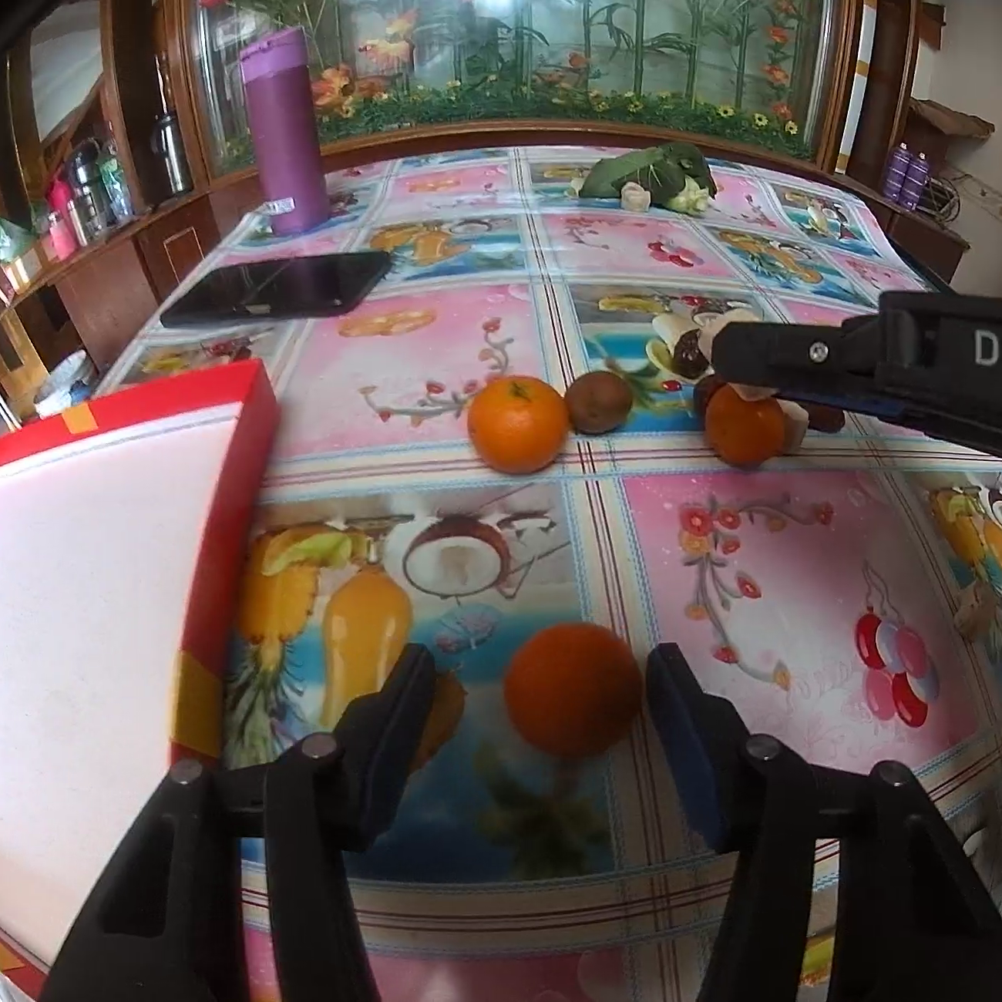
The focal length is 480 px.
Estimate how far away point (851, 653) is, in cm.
13.0
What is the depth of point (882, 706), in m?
0.118
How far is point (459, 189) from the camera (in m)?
0.388
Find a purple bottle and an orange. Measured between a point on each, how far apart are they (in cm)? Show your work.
Purple bottle: at (290, 186), depth ≈ 30.5 cm
Orange: at (573, 687), depth ≈ 10.5 cm
Offset across the image ≈ 42.5 cm
Depth offset = 30.5 − 10.5 = 20.0 cm
Straight-line distance = √(offset across the image² + depth offset²) = √(42.5² + 20.0²) = 47.0 cm
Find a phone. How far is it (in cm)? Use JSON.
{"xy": [329, 283], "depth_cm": 24.6}
